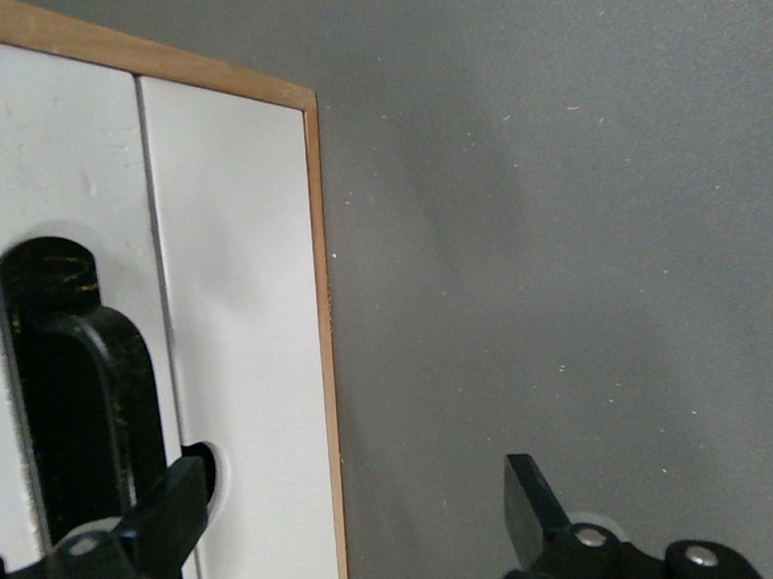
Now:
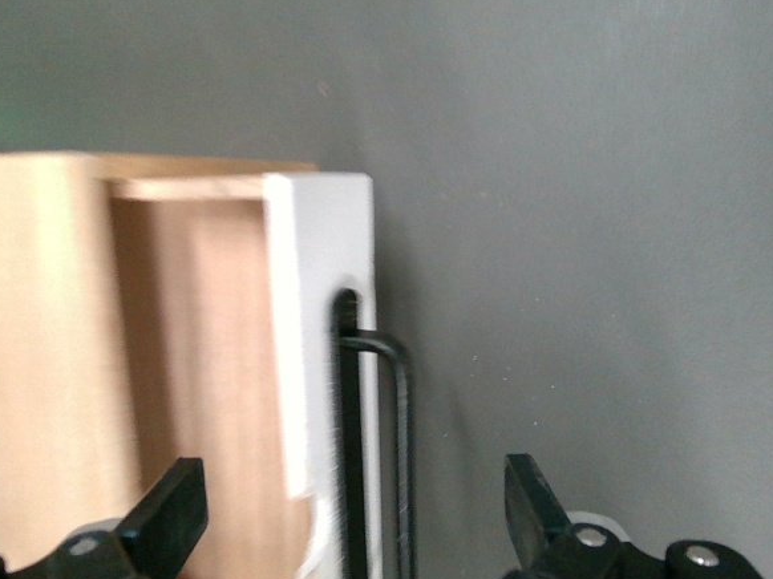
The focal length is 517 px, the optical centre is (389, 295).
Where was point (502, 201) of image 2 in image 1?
[604, 115]
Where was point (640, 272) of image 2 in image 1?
out of view
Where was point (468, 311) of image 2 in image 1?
[550, 295]
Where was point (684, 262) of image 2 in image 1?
out of view
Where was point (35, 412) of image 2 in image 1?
out of view
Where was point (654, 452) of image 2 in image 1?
out of view
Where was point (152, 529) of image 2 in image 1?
on the gripper
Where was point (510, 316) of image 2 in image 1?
[620, 300]
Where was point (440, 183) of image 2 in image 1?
[501, 99]
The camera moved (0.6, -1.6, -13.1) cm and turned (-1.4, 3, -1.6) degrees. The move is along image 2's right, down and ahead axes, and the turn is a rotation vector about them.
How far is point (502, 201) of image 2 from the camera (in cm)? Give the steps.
Match in image 1: (604, 115)
Lens distortion: small
Corrected for the turn = (604, 115) rotated by (1.4, -3, 1.6) degrees = (580, 110)
Parallax in y = 110 - 201 = -91 px
Pixels from centre = 110 - 295 = -185 px
Depth = (focal length * move down - pixels from centre * move ahead) / parallax = (517 * (-1.6) - (-185) * (-13.1)) / (-91) = (-827.2 - 2423.5) / (-91) = -3250.7 / (-91) = 35.7 cm
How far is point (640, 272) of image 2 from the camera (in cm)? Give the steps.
Match in image 1: out of view, so can't triangulate
Depth: about 33.3 cm
